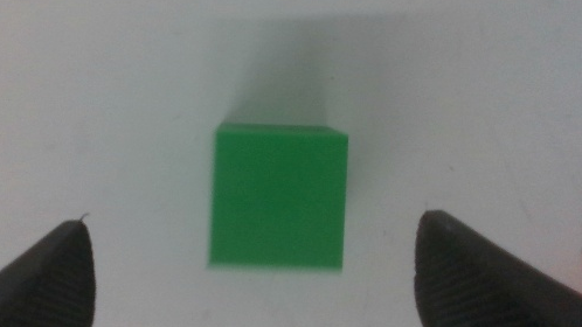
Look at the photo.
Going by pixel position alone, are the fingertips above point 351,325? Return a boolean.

True.

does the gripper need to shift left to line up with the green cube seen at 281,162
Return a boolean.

False

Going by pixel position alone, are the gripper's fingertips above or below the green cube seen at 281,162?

Below.

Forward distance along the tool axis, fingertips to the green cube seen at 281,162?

Approximately 7.6 cm.

